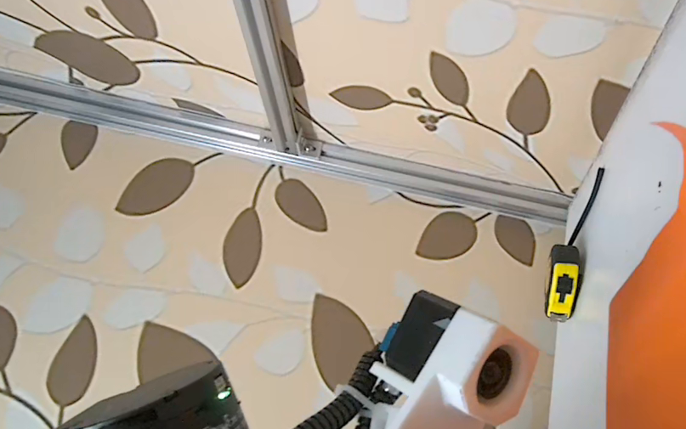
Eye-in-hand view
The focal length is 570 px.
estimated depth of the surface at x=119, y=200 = 0.901 metres
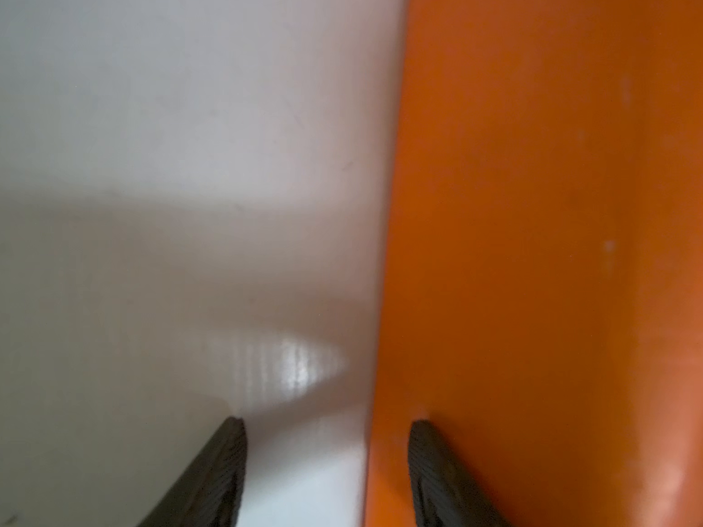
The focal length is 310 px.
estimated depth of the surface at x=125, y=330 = 0.076 metres
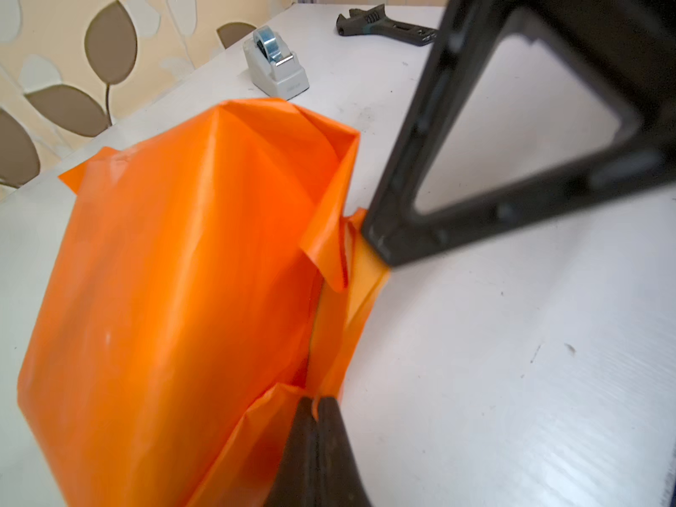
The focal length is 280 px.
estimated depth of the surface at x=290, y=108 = 0.099 metres
